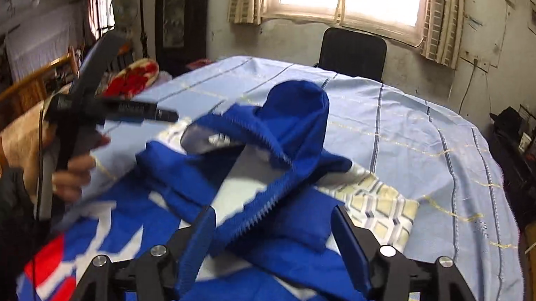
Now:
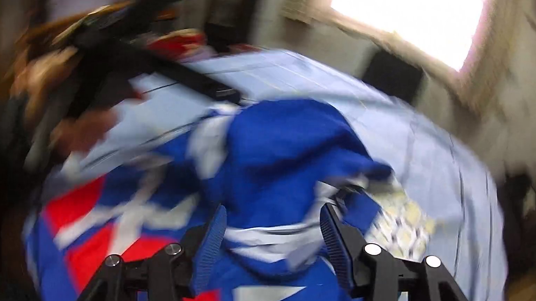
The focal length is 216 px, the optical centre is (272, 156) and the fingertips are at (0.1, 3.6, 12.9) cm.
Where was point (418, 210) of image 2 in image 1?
[394, 192]
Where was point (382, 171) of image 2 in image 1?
[341, 162]
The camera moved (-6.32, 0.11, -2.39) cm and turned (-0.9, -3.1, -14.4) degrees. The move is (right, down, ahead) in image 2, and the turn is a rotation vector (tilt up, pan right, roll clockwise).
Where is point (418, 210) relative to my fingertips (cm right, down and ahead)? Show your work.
Match in image 1: (394, 192)
Lens distortion: too large to triangulate
Depth by eye: about 24.1 cm
Right of the camera: about 20.3 cm
Down from the camera: about 7.6 cm
Offset = (right, down, depth) - fingertips = (20.3, 7.6, 24.1) - (0.1, 3.6, 12.9) = (20.2, 4.0, 11.2) cm
Would closing now pinch that exact spot? no
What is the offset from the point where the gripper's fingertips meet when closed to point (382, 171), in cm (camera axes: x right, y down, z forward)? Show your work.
Match in image 1: (341, 162)
Lens distortion: too large to triangulate
Depth by eye: about 25.8 cm
Right of the camera: about 14.5 cm
Down from the camera: about 2.1 cm
Offset = (right, down, depth) - fingertips = (14.5, 2.1, 25.8) - (0.1, 3.6, 12.9) = (14.4, -1.5, 12.9) cm
Would closing now pinch that exact spot? no
